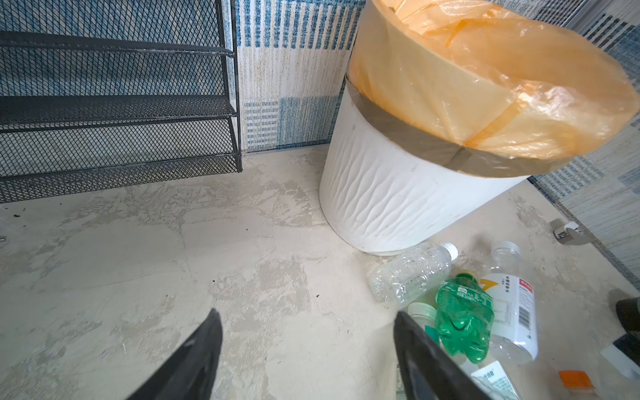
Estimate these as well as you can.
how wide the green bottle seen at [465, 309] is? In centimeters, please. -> 7.4 cm.
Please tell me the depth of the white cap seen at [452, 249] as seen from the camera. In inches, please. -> 15.1 in.
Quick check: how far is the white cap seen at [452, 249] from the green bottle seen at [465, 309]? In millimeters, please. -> 105 mm.
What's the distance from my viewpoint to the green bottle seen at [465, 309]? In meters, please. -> 0.300 m.
